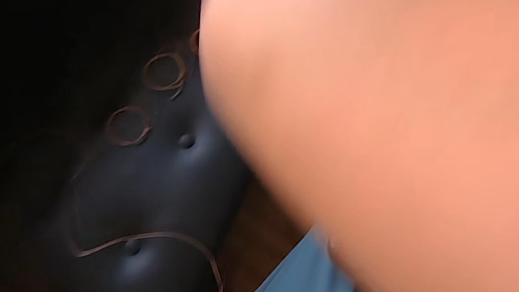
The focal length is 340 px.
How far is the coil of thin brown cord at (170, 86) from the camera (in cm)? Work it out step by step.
Edges: (171, 52), (171, 100)
Physical size ≈ 7.1 cm
Size in the image = 100 - 52 = 48 px
Distance = focal length × physical size / size in the image = 340 × 7.1 / 48 = 50.3 cm
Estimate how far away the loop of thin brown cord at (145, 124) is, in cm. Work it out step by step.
Edges: (104, 127), (151, 127)
Physical size ≈ 6.7 cm
Size in the image = 151 - 104 = 47 px
Distance = focal length × physical size / size in the image = 340 × 6.7 / 47 = 48.5 cm
